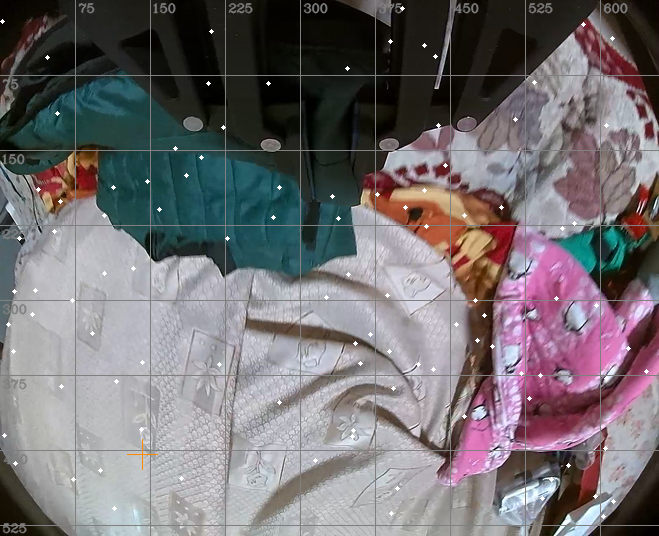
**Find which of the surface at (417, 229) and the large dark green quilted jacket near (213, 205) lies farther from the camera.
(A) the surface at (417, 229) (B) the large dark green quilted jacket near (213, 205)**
A

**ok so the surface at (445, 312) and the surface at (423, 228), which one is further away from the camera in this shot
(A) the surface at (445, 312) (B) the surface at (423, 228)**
A

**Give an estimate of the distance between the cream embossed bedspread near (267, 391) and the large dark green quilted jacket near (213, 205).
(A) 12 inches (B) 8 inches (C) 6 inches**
A

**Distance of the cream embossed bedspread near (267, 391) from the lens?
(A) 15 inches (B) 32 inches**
A

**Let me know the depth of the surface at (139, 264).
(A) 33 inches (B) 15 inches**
B

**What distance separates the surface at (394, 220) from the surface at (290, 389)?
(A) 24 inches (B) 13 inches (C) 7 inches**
B

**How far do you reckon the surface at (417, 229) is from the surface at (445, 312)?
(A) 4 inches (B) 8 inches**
B

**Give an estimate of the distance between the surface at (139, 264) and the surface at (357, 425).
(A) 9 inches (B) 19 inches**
B

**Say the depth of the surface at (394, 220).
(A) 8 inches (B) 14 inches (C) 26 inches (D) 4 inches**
B

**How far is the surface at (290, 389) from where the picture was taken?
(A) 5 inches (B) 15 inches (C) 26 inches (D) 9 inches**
B

